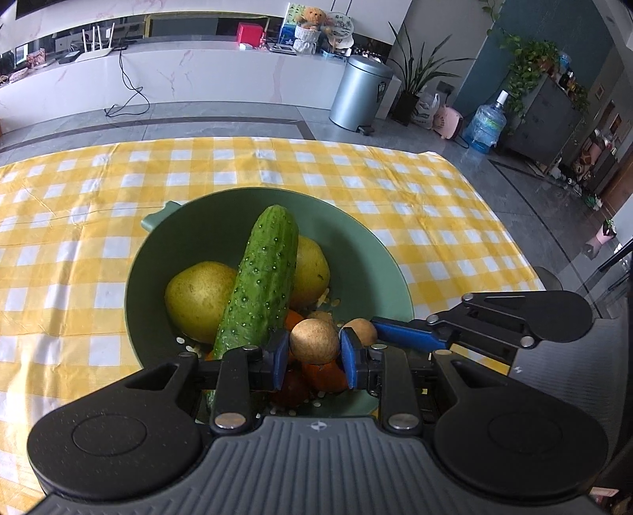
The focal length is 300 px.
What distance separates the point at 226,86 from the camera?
1.264 m

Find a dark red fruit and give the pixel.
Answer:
(292,390)

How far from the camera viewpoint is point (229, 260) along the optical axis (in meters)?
0.244

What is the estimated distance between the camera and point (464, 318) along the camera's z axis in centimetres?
14.9

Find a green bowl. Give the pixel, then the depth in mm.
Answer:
(205, 234), 220 mm

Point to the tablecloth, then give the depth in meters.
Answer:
(356, 174), 0.433 meters

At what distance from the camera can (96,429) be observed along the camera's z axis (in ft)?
0.148

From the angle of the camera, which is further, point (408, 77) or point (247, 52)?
point (408, 77)

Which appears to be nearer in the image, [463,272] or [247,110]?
[463,272]

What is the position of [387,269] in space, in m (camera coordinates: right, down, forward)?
(0.055, 0.004, 0.228)

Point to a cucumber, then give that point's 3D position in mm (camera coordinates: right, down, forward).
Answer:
(260, 277), at (-34, 8, 174)

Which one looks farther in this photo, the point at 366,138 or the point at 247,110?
the point at 366,138

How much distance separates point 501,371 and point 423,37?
2.095 metres

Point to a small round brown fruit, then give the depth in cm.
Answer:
(314,341), 13.5 cm

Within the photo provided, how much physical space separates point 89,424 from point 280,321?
0.129 metres

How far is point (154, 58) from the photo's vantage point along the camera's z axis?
3.252ft

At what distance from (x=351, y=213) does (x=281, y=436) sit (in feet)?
1.101

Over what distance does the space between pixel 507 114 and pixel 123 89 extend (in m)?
2.793

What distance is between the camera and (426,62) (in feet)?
5.118

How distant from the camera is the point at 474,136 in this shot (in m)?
1.979

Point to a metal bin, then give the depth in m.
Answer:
(360, 91), 1.286 m

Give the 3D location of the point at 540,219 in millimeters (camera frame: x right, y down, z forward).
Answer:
(1633, -330, 1692)

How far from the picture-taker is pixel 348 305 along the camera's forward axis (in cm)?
25.8
